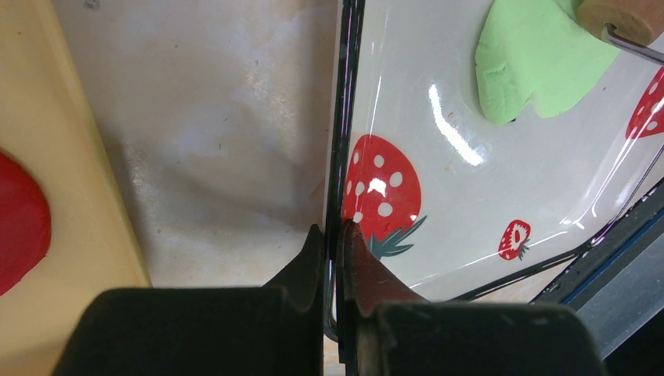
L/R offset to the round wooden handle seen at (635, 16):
Right by 10.9 cm.
